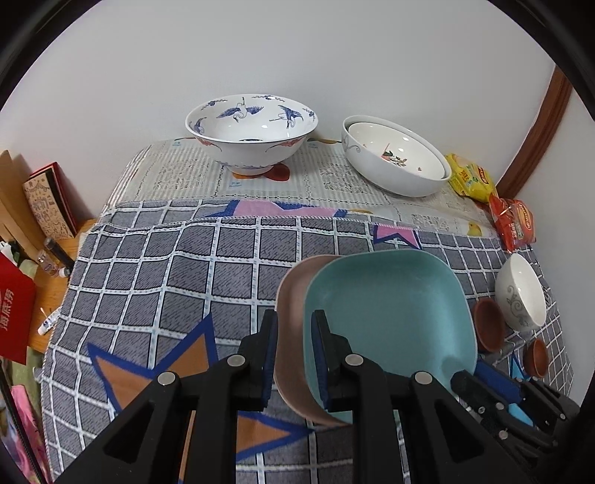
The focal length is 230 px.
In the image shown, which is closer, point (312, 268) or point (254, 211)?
point (312, 268)

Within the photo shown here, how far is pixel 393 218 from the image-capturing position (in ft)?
0.933

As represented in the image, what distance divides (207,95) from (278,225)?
0.948ft

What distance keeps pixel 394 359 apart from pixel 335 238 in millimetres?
146

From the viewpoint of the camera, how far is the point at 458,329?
0.451 feet

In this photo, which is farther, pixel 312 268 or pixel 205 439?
pixel 312 268

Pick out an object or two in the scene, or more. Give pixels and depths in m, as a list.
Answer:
- teal plate (386, 309): 0.154 m
- brown plate (293, 298): 0.175 m
- checked cloth (148, 276): 0.192 m

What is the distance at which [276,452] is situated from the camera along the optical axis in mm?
133

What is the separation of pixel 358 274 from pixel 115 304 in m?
0.222

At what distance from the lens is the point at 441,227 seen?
299 mm

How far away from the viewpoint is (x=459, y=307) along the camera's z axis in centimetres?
14.1

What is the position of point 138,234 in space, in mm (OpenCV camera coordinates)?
(-182, -29, 223)

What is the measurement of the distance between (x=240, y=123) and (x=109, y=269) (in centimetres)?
29.6

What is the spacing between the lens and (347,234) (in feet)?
0.832

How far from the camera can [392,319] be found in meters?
0.152

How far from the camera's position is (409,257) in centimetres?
15.6

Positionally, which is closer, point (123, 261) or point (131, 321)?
point (131, 321)

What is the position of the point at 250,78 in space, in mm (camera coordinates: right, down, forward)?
(-74, -302, 291)
